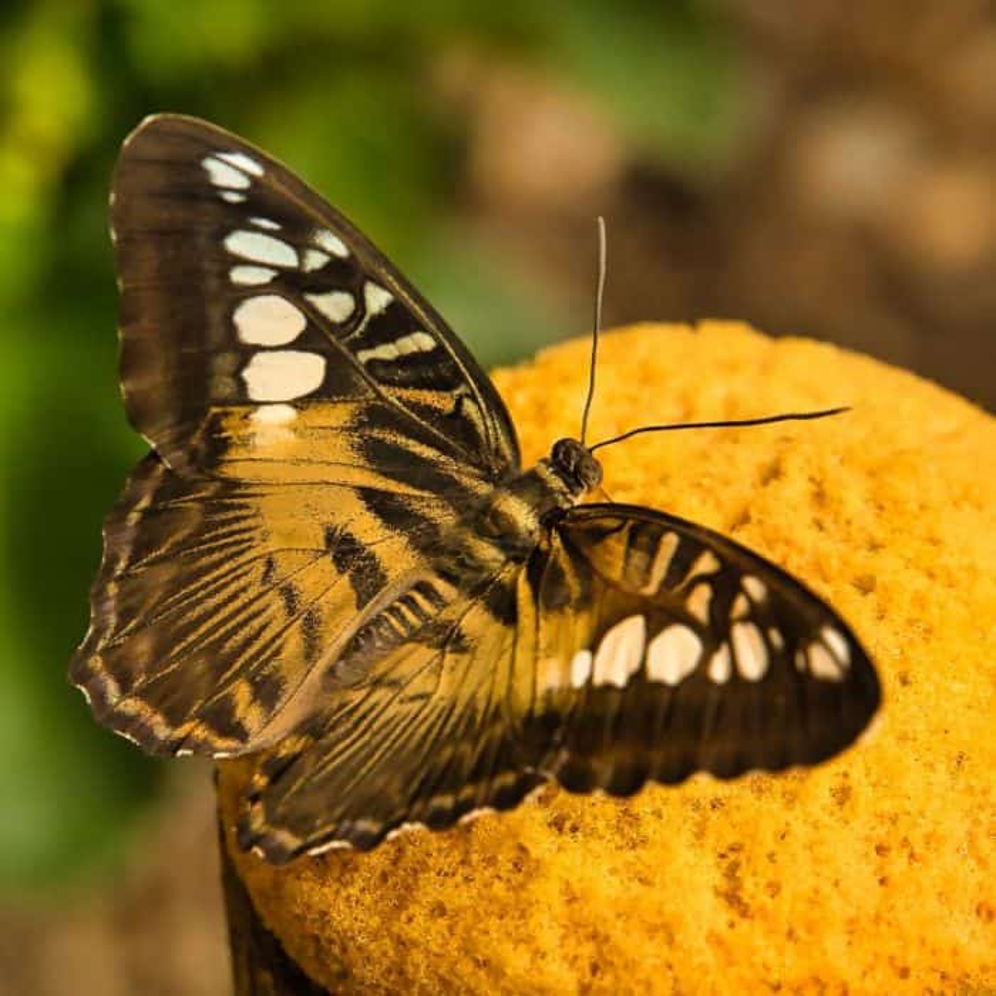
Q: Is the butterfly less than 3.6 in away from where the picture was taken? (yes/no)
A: no
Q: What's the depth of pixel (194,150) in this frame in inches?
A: 8.2 in
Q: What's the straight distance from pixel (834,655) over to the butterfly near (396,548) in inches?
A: 1.9 in
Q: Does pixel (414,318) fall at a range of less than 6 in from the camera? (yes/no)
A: no
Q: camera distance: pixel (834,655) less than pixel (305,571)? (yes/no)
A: yes
